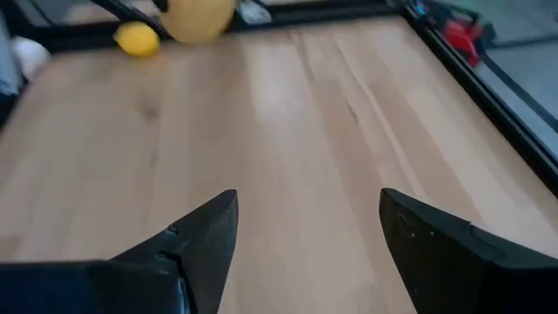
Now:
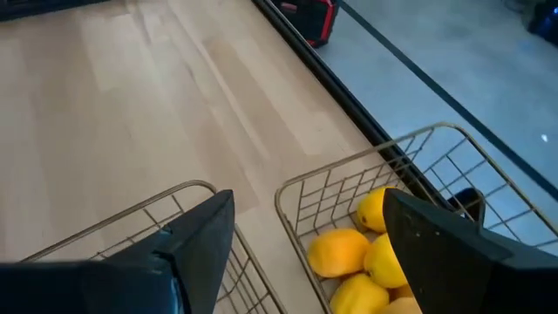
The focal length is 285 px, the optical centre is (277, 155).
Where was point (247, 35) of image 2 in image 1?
[422, 85]
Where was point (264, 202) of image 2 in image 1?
out of view
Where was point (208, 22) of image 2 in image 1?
[376, 64]
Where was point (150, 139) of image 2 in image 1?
[303, 189]
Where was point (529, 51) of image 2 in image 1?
out of view
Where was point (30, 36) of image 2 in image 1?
[202, 55]
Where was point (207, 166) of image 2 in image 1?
[370, 244]
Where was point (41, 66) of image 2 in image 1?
[206, 86]
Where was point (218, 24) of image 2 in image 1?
[387, 68]
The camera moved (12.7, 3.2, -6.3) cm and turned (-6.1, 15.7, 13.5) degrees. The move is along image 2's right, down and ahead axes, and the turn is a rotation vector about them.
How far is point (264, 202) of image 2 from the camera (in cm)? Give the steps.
Same point in image 1: out of view, so can't triangulate
Depth: about 37.5 cm
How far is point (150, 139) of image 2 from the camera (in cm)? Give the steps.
Same point in image 1: (303, 189)
Lens distortion: small
Without the rotation = (303, 189) rotated by (6.1, -15.7, -13.5) degrees = (229, 161)
Disparity in x = 229 - 150 = 79 px
Pixels from centre = 229 - 277 = -48 px
Depth = (focal length * move right - pixels from centre * move ahead) / disparity = (285 * 12.7 - (-48) * (-6.3)) / 79 = (3619.5 - 302.4) / 79 = 3317.1 / 79 = 42.0 cm
